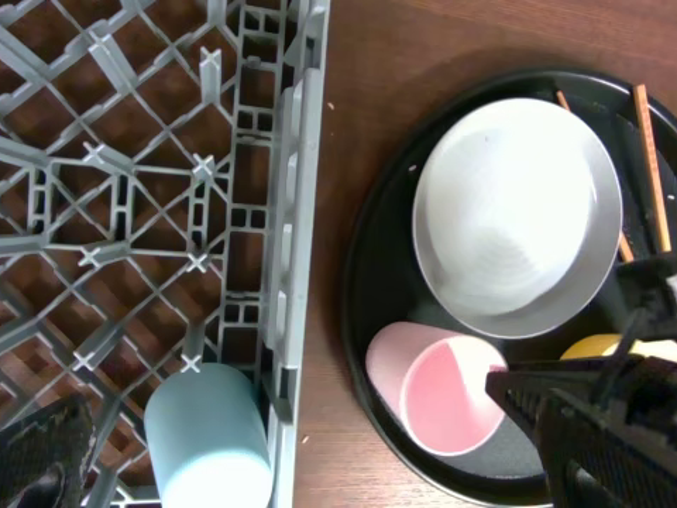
Query: Say whether the arm needs to shift left or right to align with the pink cup.
Result: Right
Query: Approach-axis distance from fingertips to the pink cup, please.
Result: Around 0.153 m
